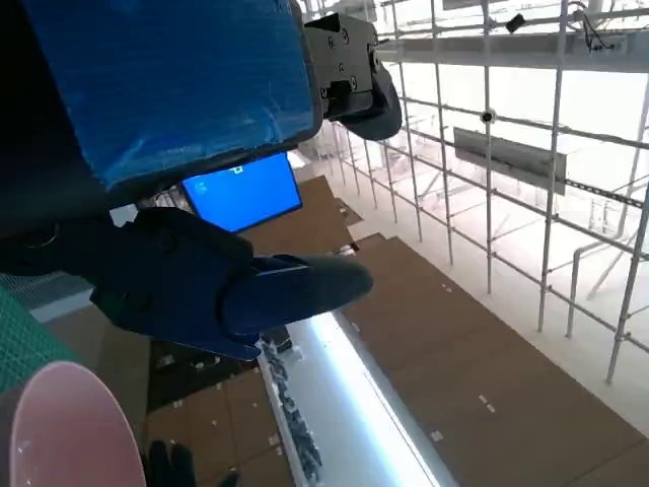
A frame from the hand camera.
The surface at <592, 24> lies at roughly 256.4 cm from the camera.
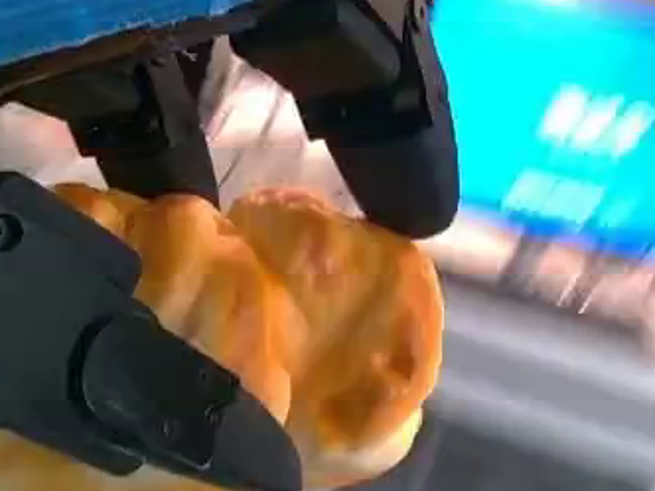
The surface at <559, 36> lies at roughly 123.1 cm from the camera.
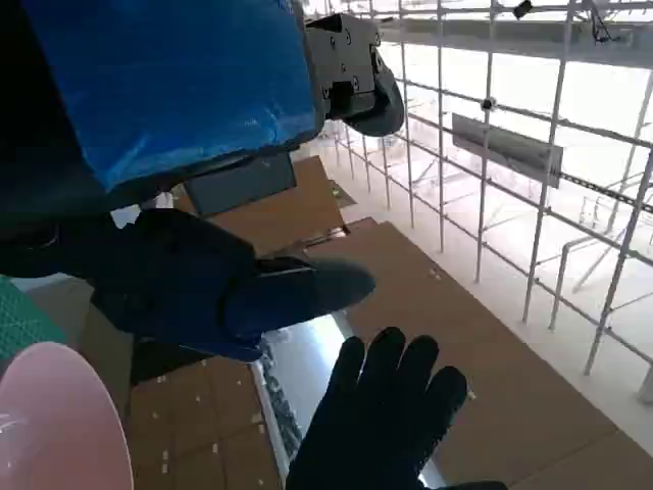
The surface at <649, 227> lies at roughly 284.6 cm from the camera.
